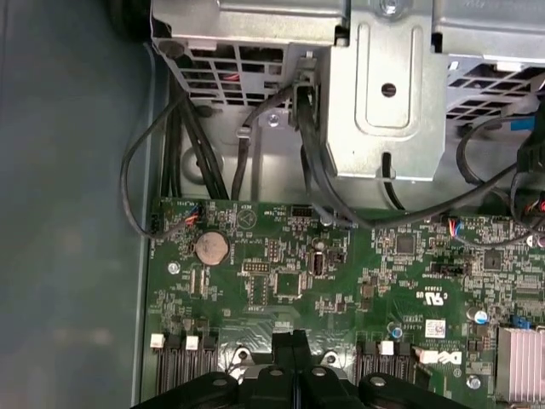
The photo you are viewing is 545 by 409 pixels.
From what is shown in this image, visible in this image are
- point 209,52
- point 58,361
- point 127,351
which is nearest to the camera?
point 58,361

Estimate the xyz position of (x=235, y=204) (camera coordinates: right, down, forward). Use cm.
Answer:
(-2.2, -0.2, 21.4)

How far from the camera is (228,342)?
21.2cm

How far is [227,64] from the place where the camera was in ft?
0.529

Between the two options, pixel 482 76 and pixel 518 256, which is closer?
pixel 482 76

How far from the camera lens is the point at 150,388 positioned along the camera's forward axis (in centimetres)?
20.8

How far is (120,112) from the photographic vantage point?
0.550 feet

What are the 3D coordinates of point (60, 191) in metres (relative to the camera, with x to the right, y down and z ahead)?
(-0.077, -0.006, 0.123)

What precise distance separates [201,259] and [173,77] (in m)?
0.113

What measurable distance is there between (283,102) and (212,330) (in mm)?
149

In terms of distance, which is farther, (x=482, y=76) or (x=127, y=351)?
(x=127, y=351)

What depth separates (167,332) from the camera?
21.1 centimetres

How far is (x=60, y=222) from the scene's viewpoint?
0.406ft

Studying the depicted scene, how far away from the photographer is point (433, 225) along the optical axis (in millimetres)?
217

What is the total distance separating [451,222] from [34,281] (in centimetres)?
20.5

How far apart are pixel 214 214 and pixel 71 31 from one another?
12.0cm

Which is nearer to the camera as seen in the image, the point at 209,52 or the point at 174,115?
the point at 209,52

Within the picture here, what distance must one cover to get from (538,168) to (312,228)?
12.1 centimetres

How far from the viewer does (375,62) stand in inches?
5.33

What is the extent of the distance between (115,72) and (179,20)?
45mm

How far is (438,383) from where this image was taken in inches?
7.27

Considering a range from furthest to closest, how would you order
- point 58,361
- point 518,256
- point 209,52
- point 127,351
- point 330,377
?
point 518,256 > point 127,351 > point 209,52 > point 58,361 > point 330,377

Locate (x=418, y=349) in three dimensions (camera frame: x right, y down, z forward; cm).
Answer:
(8.9, 8.5, 20.1)
